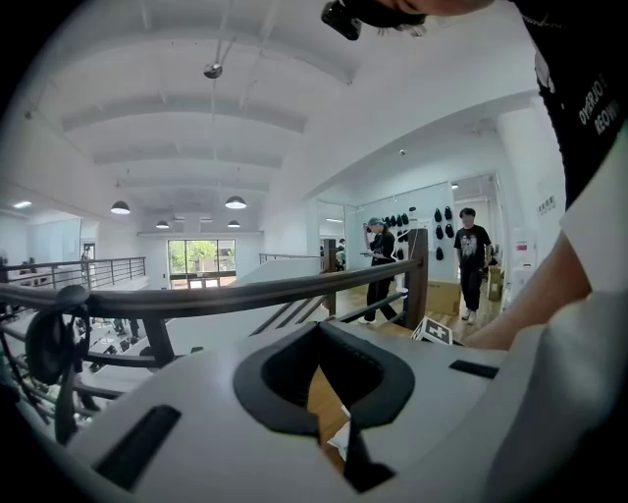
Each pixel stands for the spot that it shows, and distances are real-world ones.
Between point (358, 185) and point (214, 177), how far is it? Use a full sentence. Point (214, 177) and point (358, 185) sit about 431 centimeters from each other.
Would point (358, 185) be more than 700 centimeters from the camera in this shot? No
Point (368, 262) is it farther from camera than point (217, 342)? Yes
distance from camera to point (201, 187)? Use a full sentence. From the viewpoint of this photo, point (201, 187) is 367 centimeters away.
camera to point (394, 161) distance pls
Use a full sentence. Seen from the camera, point (394, 161) lies at a depth of 286 centimeters.
How much distance separates the camera from point (293, 250)? Use a full sentence. The depth of point (293, 250) is 367 centimeters.
please estimate depth for point (214, 177)
Use a full sentence. Relative to the camera, point (214, 177) sits at a depth of 373 centimeters.
